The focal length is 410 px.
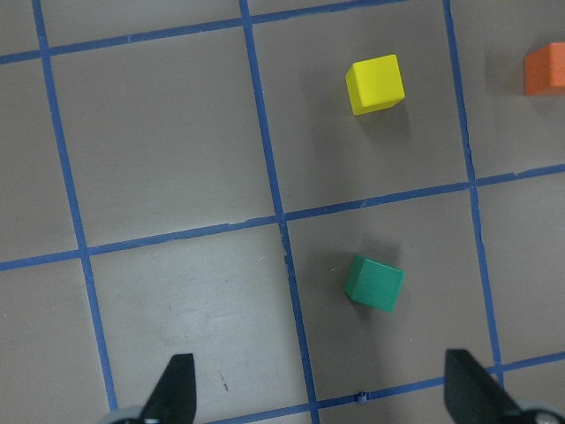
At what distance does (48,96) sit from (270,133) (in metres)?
0.263

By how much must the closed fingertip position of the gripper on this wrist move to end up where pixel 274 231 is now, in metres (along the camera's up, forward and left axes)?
(0.035, 0.336, 0.024)

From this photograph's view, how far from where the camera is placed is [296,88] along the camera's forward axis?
491 millimetres

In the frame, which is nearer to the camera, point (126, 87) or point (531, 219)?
point (126, 87)

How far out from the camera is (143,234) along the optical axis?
0.489m

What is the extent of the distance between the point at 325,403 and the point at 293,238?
209 mm

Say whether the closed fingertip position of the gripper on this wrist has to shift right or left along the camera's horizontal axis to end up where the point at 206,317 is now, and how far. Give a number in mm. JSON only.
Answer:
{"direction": "left", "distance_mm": 108}

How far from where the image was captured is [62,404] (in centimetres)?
49.1

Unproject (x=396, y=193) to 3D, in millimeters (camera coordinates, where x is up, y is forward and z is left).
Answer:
(25, 502, -137)

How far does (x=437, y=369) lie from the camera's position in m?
0.513

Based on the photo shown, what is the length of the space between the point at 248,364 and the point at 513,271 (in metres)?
0.350

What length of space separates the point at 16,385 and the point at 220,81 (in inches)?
17.23

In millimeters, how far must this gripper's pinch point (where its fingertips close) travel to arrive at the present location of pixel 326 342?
361

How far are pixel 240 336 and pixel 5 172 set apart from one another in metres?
0.338

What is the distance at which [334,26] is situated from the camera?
19.31 inches

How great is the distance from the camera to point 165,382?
12.3cm

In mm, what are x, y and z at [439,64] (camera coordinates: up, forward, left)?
(182, 499, -188)

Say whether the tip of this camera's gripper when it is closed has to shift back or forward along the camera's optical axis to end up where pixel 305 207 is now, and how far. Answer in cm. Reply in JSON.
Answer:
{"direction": "forward", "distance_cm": 33.7}

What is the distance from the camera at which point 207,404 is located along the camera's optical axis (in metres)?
0.500

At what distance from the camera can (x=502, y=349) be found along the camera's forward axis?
51.7 centimetres

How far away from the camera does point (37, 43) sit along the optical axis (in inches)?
18.67

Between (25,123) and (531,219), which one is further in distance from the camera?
(531,219)

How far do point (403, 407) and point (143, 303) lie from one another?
0.347 m

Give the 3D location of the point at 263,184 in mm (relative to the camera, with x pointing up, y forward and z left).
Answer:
(36, 493, 26)
